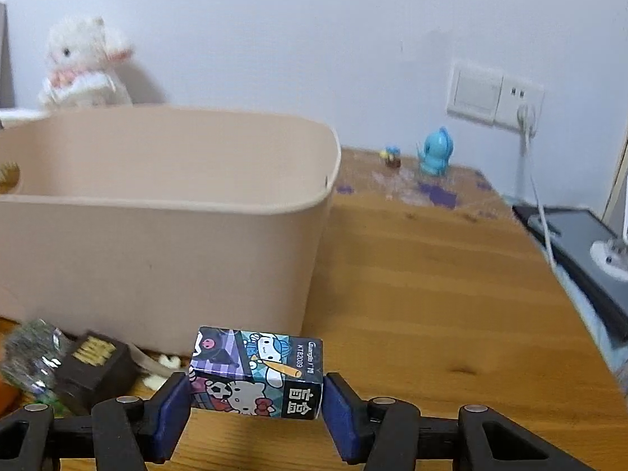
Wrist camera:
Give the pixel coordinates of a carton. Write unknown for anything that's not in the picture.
[258, 372]

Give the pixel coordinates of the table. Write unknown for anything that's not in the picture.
[429, 341]

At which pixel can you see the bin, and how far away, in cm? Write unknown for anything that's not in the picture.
[149, 241], 20.2 centimetres

